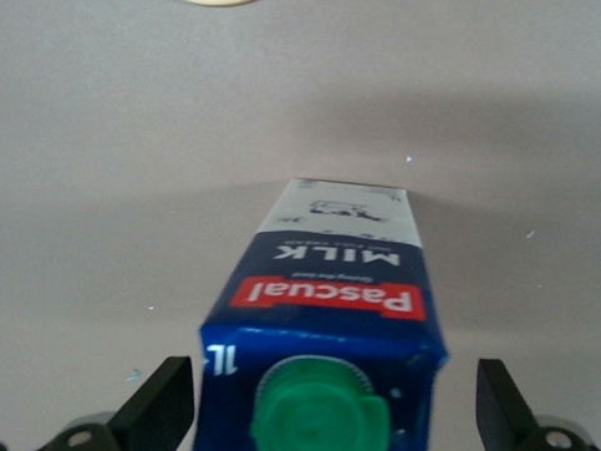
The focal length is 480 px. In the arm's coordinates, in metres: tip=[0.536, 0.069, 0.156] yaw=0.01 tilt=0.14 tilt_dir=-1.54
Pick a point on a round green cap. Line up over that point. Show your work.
Round green cap: pixel (320, 424)
Spot straight below the gripper: (334, 387)
Error right in the image ≈ -0.001 m
Error up in the image ≈ 0.015 m (measured parallel to the ground, though from here the point appears below the landing spot)
Image right, in the arm's axes = (cos(yaw), sin(yaw)) = (cos(0.01), sin(0.01)) = (1.000, 0.010)
Image up, in the arm's axes = (-sin(yaw), cos(yaw)) = (-0.010, 1.000)
Move = error right · image right + error up · image up = -0.001 · (1.000, 0.010) + 0.015 · (-0.010, 1.000) = (-0.001, 0.015) m
Target = tip + move = (0.536, 0.069) + (-0.001, 0.015) = (0.535, 0.084) m
Distance to move = √((-0.001)² + 0.015²) = 0.015 m
Lined up already (within 0.02 m)? 0.015 < 0.02, so yes
